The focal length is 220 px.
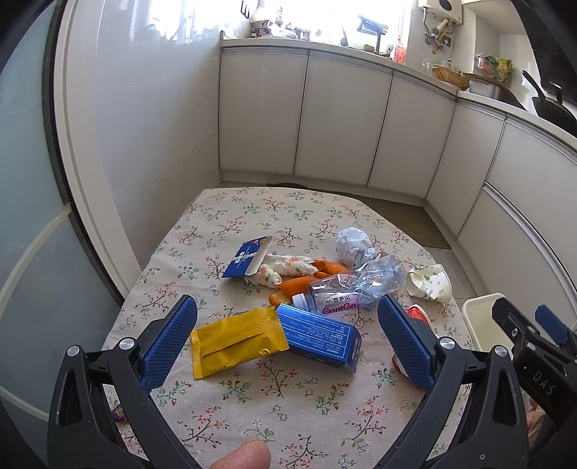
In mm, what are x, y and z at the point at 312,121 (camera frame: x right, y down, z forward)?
(113, -538, 943)

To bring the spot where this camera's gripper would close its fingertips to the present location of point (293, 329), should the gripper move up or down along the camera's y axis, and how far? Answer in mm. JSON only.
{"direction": "down", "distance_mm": 81}

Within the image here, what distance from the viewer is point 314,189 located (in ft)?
3.938

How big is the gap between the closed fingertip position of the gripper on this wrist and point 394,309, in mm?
63

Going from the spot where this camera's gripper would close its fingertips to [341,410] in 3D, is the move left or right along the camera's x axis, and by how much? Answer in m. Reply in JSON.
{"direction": "right", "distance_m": 0.066}

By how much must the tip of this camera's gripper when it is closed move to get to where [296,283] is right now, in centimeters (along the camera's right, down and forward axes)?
(1.4, 3.9, 20.9)

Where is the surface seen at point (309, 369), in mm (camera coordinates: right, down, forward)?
(27, 176, 254)

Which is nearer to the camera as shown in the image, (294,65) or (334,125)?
(294,65)

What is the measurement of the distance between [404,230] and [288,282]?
2.915 feet

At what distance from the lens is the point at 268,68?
786mm

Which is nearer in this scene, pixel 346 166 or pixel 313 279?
pixel 313 279

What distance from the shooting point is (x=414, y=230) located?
3.335ft

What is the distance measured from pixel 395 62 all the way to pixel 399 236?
0.845 m

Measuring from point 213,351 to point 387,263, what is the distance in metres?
0.324

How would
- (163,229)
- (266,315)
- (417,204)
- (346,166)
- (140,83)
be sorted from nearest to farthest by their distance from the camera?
(266,315) → (140,83) → (163,229) → (346,166) → (417,204)

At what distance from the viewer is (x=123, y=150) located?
386mm

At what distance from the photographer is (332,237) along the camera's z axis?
468 millimetres

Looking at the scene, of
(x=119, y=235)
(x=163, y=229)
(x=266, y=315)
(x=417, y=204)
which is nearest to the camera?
(x=266, y=315)

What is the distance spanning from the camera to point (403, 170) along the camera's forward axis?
41.87 inches

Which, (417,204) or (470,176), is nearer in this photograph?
(470,176)

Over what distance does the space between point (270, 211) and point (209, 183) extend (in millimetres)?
646

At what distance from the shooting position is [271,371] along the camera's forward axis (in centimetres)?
24.8

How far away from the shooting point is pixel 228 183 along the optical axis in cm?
119.2

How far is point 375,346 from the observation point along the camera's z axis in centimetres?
28.4

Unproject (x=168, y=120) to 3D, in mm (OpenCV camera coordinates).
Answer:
(-370, -356, 547)

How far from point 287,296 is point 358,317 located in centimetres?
11.9

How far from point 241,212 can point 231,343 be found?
1.065 feet
